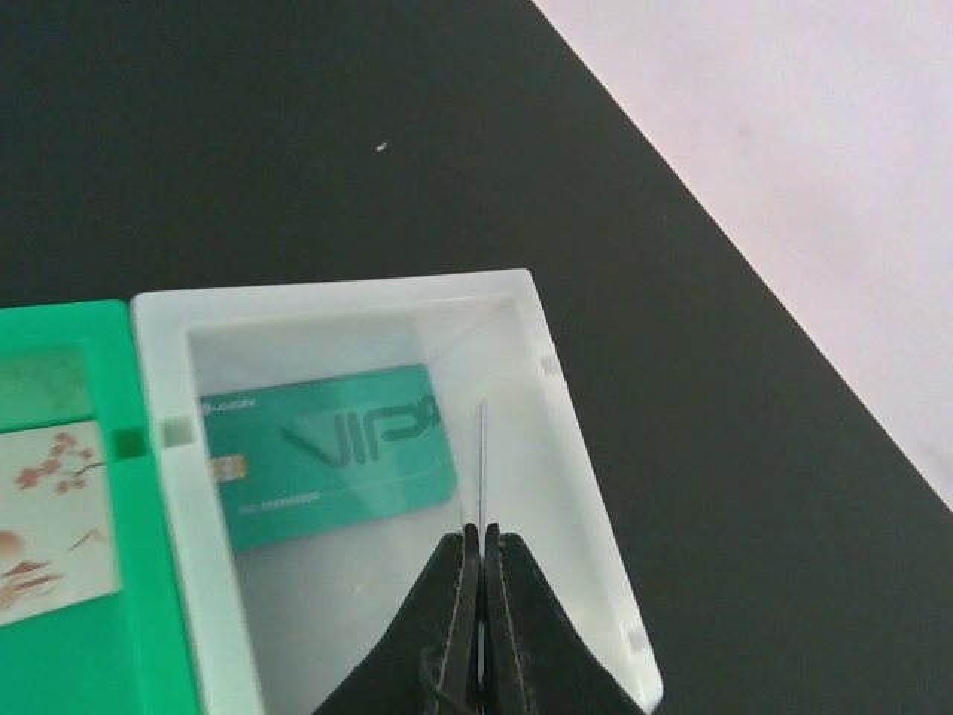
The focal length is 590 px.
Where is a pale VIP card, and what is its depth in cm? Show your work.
Position in the image: (57, 554)
Endpoints: (40, 429), (59, 607)
Size in the image = √((59 - 40)² + (607 - 429)²) = 179 px
Real size ≈ 5.5 cm
Distance = focal length × real size / size in the image = 590 × 5.5 / 179 = 18.1 cm
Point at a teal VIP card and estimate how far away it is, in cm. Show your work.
Position in the image: (322, 455)
Endpoints: (314, 381), (345, 525)
Size in the image = √((345 - 314)² + (525 - 381)²) = 147 px
Real size ≈ 5.5 cm
Distance = focal length × real size / size in the image = 590 × 5.5 / 147 = 22.1 cm
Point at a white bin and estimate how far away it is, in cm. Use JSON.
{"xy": [289, 614], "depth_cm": 20.3}
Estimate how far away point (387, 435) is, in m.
0.23
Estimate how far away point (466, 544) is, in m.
0.09
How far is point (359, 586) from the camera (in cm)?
21.7
